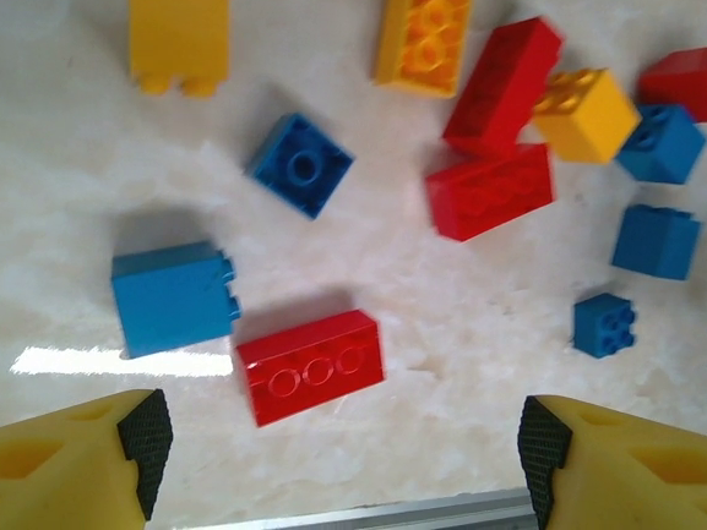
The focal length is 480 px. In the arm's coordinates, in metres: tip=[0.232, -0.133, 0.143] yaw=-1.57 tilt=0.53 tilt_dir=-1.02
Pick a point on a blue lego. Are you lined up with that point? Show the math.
Blue lego: at (175, 302)
Spot straight below the gripper: (227, 287)
Gap right in the picture ≈ -0.019 m
Gap up in the picture ≈ -0.004 m
Picture right, in the arm's axes = (cos(yaw), sin(yaw)) = (cos(-1.57), sin(-1.57)) = (0.001, -1.000)
Picture up, in the arm's axes = (-sin(yaw), cos(yaw)) = (1.000, 0.001)
Move = gap right · picture right + gap up · picture up = -0.019 · (0.001, -1.000) + (-0.004) · (1.000, 0.001) = (-0.004, 0.019) m
Target = tip + move = (0.232, -0.133) + (-0.004, 0.019) = (0.228, -0.114) m
Distance to move = √((-0.004)² + 0.019²) = 0.019 m
Lined up (within 0.02 m)? 0.019 < 0.02, so yes
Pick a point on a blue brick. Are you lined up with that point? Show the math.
Blue brick: at (661, 153)
Spot straight below the gripper: (227, 287)
Gap right in the picture ≈ 0.243 m
Gap up in the picture ≈ 0.049 m
Picture right, in the arm's axes = (cos(yaw), sin(yaw)) = (cos(-1.57), sin(-1.57)) = (0.001, -1.000)
Picture up, in the arm's axes = (-sin(yaw), cos(yaw)) = (1.000, 0.001)
Move = gap right · picture right + gap up · picture up = 0.243 · (0.001, -1.000) + 0.049 · (1.000, 0.001) = (0.049, -0.243) m
Target = tip + move = (0.232, -0.133) + (0.049, -0.243) = (0.281, -0.376) m
Distance to move = √(0.049² + (-0.243)²) = 0.248 m
Lined up (within 0.02 m)? 0.248 ≥ 0.02, so no
